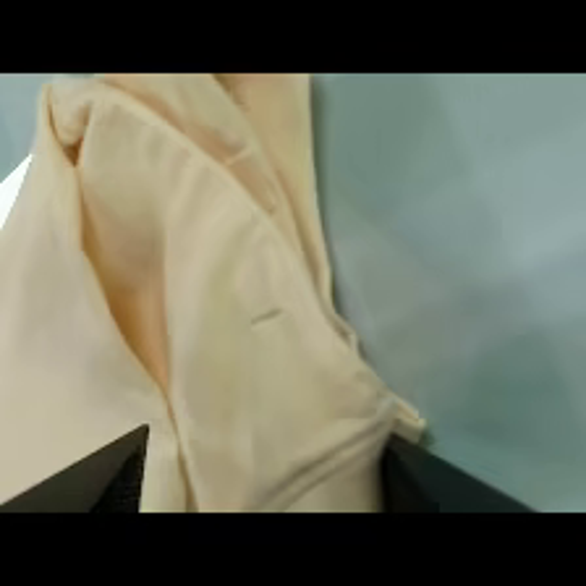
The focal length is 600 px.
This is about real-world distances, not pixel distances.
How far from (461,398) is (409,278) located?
0.034m

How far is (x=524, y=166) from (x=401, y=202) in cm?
3.1

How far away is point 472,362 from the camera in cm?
15.5

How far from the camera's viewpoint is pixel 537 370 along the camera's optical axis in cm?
14.7

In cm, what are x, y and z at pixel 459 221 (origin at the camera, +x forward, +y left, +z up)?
(15.1, -5.1, 2.6)

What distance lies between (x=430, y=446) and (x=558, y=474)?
1.24 inches

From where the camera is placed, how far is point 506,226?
145 millimetres

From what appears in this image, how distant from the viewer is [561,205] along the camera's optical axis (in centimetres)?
13.9

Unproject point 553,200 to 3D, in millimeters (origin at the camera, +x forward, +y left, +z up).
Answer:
(140, -69, 29)

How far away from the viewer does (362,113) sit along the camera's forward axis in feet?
0.532

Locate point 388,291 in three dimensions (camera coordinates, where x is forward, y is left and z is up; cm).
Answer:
(16.5, -3.7, 0.9)

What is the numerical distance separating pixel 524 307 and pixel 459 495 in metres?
0.048

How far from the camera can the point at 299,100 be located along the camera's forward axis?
0.166 meters

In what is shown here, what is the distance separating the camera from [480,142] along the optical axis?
147 millimetres

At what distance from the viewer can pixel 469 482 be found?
147 millimetres

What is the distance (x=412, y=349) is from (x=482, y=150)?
2.11 inches

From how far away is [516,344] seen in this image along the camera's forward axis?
148 millimetres

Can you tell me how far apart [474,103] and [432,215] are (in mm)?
28
